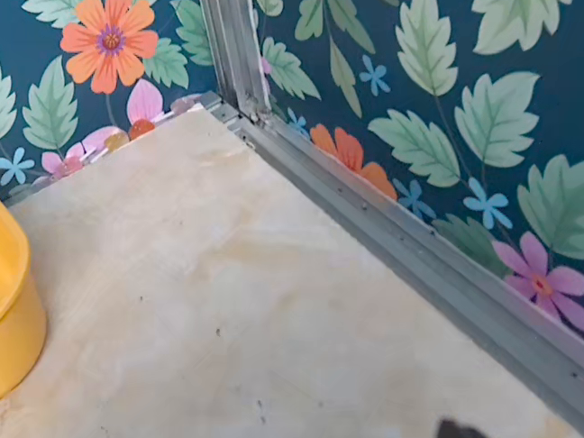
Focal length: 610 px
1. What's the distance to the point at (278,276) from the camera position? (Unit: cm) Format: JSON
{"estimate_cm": 39.8}
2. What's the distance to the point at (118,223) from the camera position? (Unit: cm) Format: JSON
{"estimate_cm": 44.2}
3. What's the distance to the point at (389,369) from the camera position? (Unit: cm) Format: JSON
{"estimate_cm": 35.2}
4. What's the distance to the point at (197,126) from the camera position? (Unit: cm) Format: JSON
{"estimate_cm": 51.2}
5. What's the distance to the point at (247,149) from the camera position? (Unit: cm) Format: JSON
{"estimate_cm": 49.1}
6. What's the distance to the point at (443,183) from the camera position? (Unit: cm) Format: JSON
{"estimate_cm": 43.5}
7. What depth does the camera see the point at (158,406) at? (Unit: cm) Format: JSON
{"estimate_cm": 33.9}
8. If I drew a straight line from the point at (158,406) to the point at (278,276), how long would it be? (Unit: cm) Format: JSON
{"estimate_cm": 10.6}
